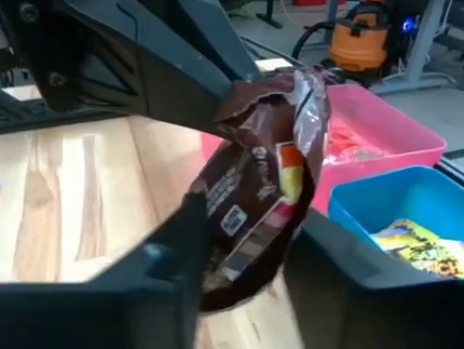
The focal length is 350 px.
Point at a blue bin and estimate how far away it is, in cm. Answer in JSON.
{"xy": [413, 193], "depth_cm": 36.3}
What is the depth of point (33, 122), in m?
0.533
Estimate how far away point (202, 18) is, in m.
0.101
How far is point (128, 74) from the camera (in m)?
0.107
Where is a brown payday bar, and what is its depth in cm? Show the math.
Location: (257, 177)
Edge pixels: (211, 310), (294, 71)
Size in pixels = √((294 − 211)² + (310 − 71)²) = 253 px
Actual size ≈ 6.3 cm
Depth = focal length × actual size / size in pixels = 350 × 6.3 / 253 = 8.7 cm
